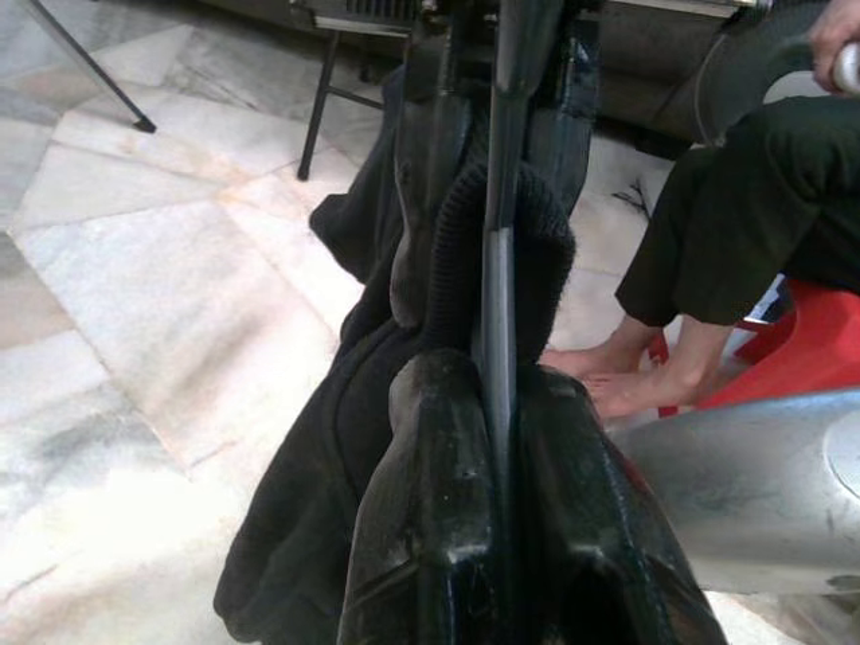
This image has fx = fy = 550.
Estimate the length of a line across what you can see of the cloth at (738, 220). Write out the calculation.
Real size ≈ 26.6 cm
Edge pixels: (738, 124), (738, 320)
Apparent size = 320 - 124 = 196 px
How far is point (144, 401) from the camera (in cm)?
81.3
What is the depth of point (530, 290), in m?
0.10
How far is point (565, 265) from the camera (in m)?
0.09
